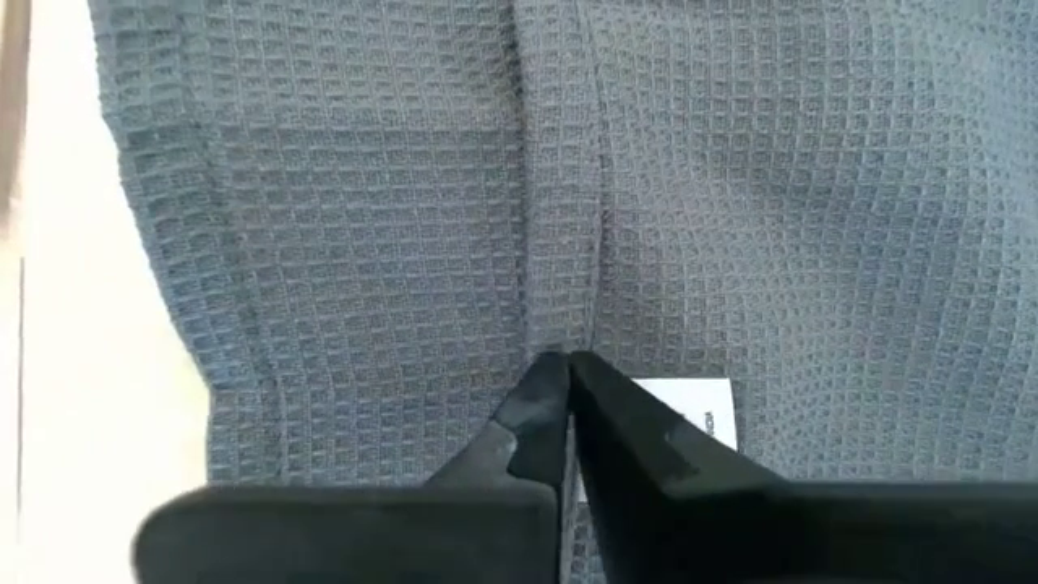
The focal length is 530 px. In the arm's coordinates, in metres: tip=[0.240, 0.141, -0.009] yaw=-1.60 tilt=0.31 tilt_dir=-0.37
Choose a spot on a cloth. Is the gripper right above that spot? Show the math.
Cloth: at (701, 187)
Going straight down, the gripper lands at: (565, 378)
Error right in the picture ≈ 0.031 m
Error up in the picture ≈ 0.041 m
Picture right, in the arm's axes = (cos(yaw), sin(yaw)) = (cos(-1.60), sin(-1.60)) = (-0.029, -1.000)
Picture up, in the arm's axes = (-sin(yaw), cos(yaw)) = (1.000, -0.029)
Move = error right * picture right + error up * picture up = 0.031 * (-0.029, -1.000) + 0.041 * (1.000, -0.029) = (0.040, -0.032) m
Target = tip + move = (0.240, 0.141) + (0.040, -0.032) = (0.280, 0.109) m
Distance to move = sqrt(0.040^2 + (-0.032)^2) = 0.051 m
Lined up (within 0.02 m)? 0.051 >= 0.02, so no
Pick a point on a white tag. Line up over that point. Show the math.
White tag: at (698, 398)
Going straight down, the gripper lands at: (565, 378)
Error right in the picture ≈ 0.029 m
Error up in the picture ≈ -0.005 m
Picture right, in the arm's axes = (cos(yaw), sin(yaw)) = (cos(-1.60), sin(-1.60)) = (-0.029, -1.000)
Picture up, in the arm's axes = (-sin(yaw), cos(yaw)) = (1.000, -0.029)
Move = error right * picture right + error up * picture up = 0.029 * (-0.029, -1.000) + (-0.005) * (1.000, -0.029) = (-0.006, -0.029) m
Target = tip + move = (0.240, 0.141) + (-0.006, -0.029) = (0.234, 0.112) m
Distance to move = sqrt((-0.006)^2 + (-0.029)^2) = 0.030 m
Already lined up (within 0.02 m)? 0.030 >= 0.02, so no
